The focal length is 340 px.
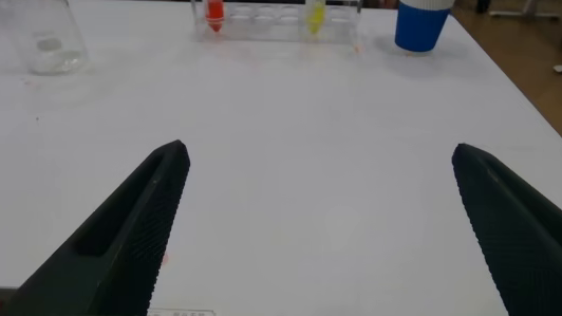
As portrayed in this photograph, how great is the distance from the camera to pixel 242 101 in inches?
15.74

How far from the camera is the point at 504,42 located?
229.8 cm

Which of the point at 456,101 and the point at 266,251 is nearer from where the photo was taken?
the point at 266,251

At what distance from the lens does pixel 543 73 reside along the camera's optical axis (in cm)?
198.2

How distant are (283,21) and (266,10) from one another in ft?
0.403

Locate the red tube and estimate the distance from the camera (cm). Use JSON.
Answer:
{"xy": [214, 2], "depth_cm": 49.1}

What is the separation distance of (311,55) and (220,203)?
0.293 metres

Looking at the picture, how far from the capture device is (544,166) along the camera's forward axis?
1.036 feet

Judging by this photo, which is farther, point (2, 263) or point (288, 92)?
point (288, 92)

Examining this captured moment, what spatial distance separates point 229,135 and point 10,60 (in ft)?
1.138

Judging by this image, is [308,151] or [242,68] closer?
[308,151]

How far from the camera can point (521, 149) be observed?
33.5 cm

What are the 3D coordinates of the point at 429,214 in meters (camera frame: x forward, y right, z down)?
(0.273, 0.121, 0.046)

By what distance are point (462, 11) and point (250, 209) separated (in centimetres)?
314.4

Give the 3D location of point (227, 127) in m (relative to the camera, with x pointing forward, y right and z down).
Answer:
(0.362, -0.055, -0.032)

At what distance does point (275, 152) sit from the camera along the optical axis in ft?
1.086

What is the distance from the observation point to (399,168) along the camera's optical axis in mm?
315

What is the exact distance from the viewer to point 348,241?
0.831 ft
